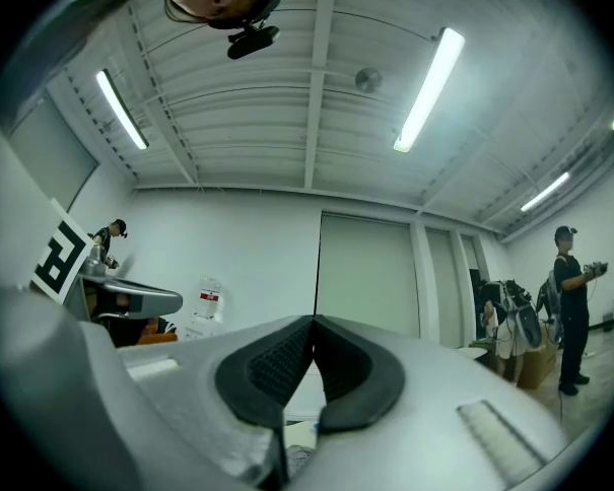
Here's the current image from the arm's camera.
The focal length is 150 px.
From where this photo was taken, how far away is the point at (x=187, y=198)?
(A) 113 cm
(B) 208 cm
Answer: B
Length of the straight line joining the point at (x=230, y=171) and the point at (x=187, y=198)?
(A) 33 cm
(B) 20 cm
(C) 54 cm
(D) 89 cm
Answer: D
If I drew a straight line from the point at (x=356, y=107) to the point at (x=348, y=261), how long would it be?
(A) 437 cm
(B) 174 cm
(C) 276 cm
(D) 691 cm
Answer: B
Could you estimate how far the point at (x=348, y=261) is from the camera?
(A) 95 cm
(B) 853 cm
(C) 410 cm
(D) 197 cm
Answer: D
